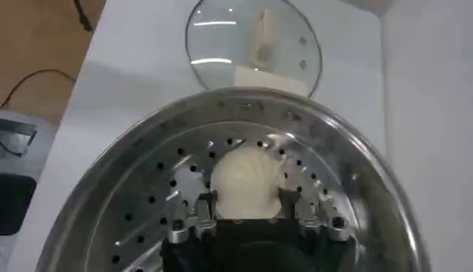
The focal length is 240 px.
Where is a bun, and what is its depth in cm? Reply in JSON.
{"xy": [245, 182], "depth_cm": 20.2}
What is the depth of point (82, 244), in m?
0.185
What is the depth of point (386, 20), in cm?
59.1
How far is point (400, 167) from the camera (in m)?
0.471
